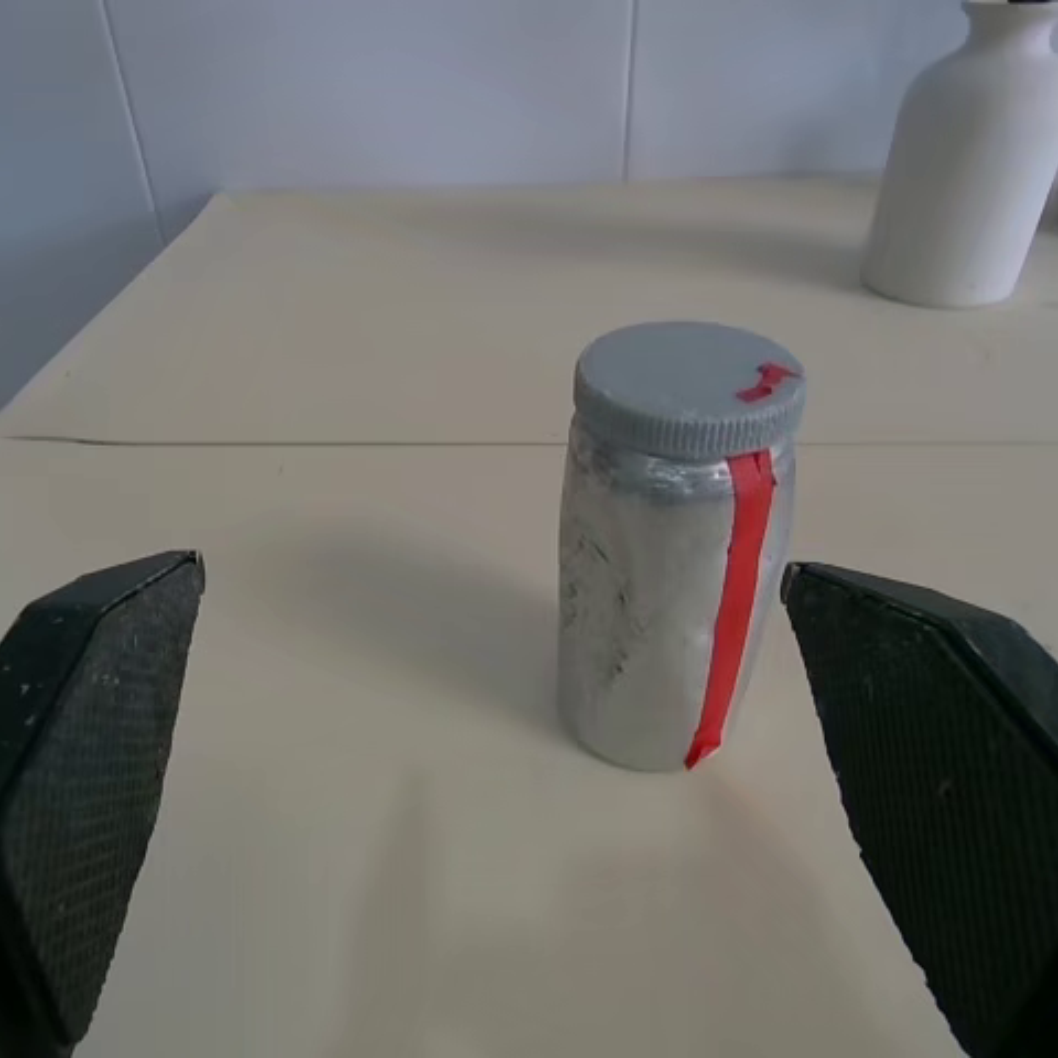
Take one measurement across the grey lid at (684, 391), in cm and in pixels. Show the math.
Actual span ≈ 4.6 cm
Endpoints: (576, 391), (803, 391)
Span in the image = 803 − 576 = 227 px
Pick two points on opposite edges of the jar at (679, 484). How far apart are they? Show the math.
Actual span ≈ 11.4 cm
Endpoints: (649, 771), (696, 324)
Span in the image = √((696 − 649)² + (771 − 324)²) = 449 px
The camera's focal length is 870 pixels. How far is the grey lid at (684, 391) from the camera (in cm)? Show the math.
Distance = focal length × actual span / span in the image = 870 × 4.6 / 227 = 17.6 cm
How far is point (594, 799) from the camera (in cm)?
22.4
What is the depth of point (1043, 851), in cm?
6.2
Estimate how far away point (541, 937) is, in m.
0.194
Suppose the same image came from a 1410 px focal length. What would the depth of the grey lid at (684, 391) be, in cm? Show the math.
Distance = focal length × actual span / span in the image = 1410 × 4.6 / 227 = 28.6 cm
